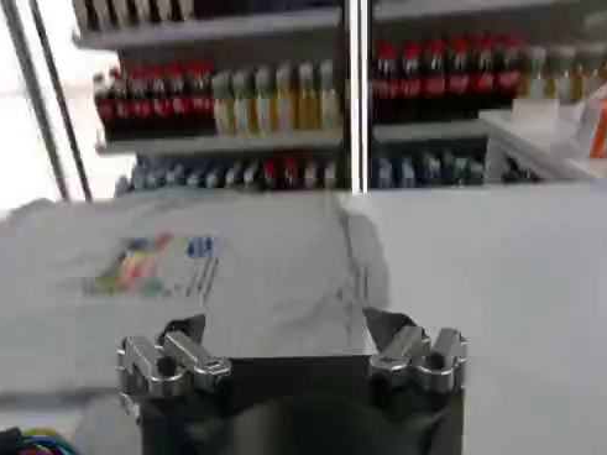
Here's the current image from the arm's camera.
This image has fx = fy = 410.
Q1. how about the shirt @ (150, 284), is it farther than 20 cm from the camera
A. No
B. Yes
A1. B.

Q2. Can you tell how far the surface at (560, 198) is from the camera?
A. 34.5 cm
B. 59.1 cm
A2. B.

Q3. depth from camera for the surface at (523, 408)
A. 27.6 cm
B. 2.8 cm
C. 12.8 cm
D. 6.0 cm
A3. A.

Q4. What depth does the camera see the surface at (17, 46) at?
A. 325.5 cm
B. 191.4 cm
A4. B.

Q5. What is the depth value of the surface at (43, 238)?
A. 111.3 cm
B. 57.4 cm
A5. B.

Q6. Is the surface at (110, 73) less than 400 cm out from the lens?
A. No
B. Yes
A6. B.

